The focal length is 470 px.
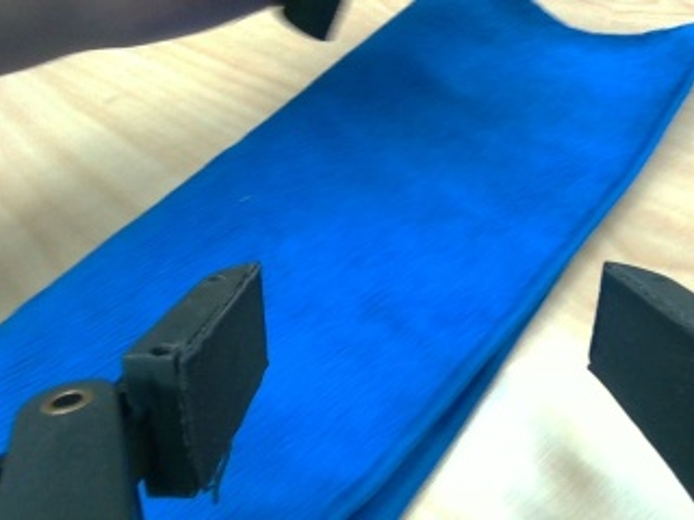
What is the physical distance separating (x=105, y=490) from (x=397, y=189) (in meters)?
0.16

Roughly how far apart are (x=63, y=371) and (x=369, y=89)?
17.2cm

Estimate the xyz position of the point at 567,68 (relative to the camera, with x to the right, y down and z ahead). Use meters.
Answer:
(0.103, -0.090, 0.212)

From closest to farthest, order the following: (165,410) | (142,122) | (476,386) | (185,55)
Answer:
(165,410) < (476,386) < (142,122) < (185,55)

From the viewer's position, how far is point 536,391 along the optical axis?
13.5cm

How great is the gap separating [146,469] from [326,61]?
245 millimetres

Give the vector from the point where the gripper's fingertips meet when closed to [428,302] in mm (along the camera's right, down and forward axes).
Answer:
(9, 8, 48)

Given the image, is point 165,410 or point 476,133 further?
point 476,133

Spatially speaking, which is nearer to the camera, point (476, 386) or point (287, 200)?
point (476, 386)

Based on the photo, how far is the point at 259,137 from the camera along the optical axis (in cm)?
22.7

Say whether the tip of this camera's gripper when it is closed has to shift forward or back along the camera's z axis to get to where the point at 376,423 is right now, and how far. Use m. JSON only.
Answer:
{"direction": "forward", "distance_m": 0.028}

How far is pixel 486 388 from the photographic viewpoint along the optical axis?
13.9 cm

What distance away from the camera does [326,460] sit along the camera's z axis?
0.14 m

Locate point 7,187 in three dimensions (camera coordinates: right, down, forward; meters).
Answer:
(-0.178, -0.038, 0.264)

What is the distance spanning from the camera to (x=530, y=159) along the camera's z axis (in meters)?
0.18

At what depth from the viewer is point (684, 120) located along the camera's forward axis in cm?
18.2

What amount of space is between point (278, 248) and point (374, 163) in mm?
56

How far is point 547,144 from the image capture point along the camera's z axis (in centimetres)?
18.9

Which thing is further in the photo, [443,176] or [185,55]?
[185,55]

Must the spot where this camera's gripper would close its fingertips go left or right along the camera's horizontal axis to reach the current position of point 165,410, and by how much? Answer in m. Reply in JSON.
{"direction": "left", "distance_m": 0.044}

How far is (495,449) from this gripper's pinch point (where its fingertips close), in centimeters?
5.5

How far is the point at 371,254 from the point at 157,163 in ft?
0.44

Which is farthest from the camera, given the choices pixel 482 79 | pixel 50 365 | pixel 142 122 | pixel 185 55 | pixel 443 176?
pixel 185 55

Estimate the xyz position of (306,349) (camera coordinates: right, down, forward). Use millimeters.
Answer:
(-13, 30, 158)

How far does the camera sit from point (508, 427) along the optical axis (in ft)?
0.43

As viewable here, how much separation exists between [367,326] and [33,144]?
0.789 feet

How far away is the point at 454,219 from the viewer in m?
0.18
